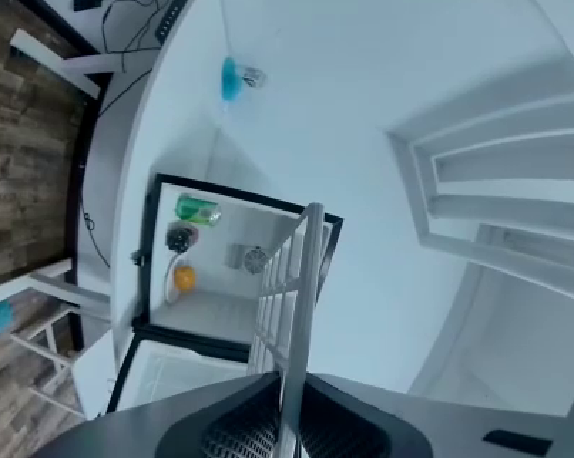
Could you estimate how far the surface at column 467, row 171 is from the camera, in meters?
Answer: 0.99
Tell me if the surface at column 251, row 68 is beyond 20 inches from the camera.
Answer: Yes.
